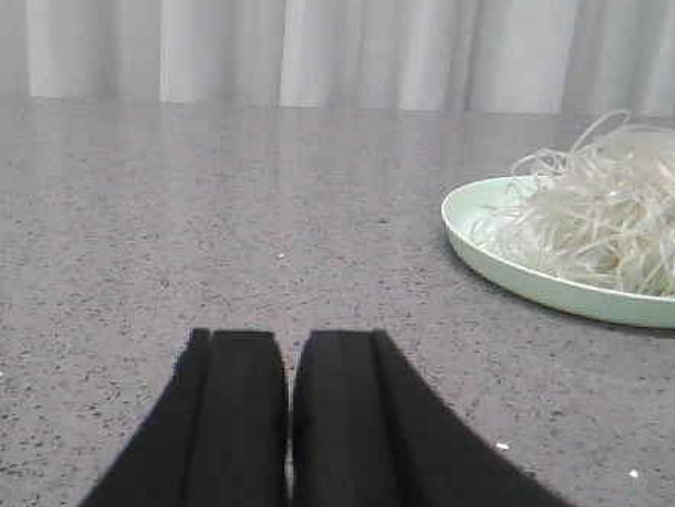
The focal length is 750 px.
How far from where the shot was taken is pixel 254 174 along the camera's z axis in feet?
1.81

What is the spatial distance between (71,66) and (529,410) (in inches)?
24.74

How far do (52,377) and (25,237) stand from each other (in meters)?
0.15

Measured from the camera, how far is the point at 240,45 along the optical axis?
77.5 cm

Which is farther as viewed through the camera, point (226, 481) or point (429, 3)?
point (429, 3)

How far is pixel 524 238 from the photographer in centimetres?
39.5

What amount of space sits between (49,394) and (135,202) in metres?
0.22

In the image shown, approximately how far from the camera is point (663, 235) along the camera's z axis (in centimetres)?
36.5

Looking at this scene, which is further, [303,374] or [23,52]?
[23,52]

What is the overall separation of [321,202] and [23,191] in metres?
0.20

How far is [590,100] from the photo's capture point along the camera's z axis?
2.762ft

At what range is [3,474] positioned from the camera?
0.24 m

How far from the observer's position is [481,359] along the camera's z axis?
0.33 meters

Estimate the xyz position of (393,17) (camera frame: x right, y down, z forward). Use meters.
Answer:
(0.058, -0.246, 0.774)

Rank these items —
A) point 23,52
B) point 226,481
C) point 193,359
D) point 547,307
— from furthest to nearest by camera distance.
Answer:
point 23,52 → point 547,307 → point 193,359 → point 226,481

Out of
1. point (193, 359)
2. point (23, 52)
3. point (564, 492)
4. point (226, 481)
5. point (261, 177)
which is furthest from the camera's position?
point (23, 52)

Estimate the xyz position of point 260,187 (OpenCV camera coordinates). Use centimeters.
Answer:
(-5.5, -4.7, 52.7)

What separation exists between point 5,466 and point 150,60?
0.59 metres

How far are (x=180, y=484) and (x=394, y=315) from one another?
0.29 meters

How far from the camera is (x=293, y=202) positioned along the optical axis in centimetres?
50.1

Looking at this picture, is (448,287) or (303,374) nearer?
(303,374)

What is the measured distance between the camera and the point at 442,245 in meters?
0.45

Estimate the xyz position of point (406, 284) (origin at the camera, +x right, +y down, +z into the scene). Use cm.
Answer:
(3.6, 1.6, 39.4)
